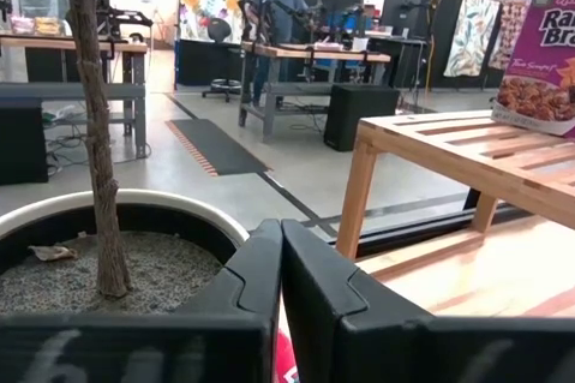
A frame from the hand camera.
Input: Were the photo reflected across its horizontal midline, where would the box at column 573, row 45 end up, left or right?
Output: right
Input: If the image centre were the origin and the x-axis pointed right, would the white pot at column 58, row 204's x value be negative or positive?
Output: negative
